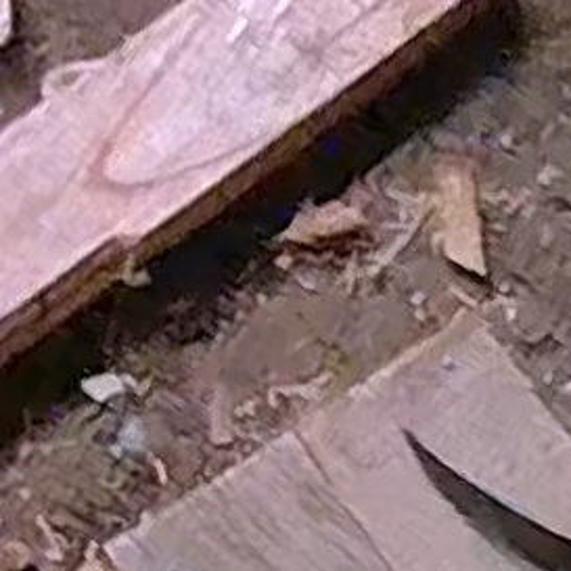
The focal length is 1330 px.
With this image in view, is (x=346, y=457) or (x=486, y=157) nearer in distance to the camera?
(x=346, y=457)

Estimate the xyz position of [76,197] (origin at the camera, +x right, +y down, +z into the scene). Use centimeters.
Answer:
(-10.2, -4.2, 66.8)

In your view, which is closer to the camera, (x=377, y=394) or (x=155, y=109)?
(x=377, y=394)

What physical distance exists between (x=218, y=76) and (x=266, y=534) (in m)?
0.252

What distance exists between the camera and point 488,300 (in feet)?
2.214

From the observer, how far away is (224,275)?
682 mm

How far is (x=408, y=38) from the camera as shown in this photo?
2.237ft

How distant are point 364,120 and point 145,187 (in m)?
0.116

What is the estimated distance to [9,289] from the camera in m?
0.655

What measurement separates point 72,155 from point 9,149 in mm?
33

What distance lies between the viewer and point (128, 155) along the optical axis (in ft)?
2.204

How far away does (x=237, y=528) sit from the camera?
1.766ft

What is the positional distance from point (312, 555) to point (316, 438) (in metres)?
0.049

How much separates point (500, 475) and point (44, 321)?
249 millimetres

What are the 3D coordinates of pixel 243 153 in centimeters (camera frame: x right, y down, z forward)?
(-2.0, -6.4, 66.8)

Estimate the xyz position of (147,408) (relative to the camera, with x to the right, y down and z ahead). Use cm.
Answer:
(-7.0, 6.2, 67.3)

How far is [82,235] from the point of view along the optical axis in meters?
0.661

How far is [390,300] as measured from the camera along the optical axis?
67.9cm

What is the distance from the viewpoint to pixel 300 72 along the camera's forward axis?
0.679 metres

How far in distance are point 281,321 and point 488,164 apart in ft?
0.443

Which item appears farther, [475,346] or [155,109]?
[155,109]
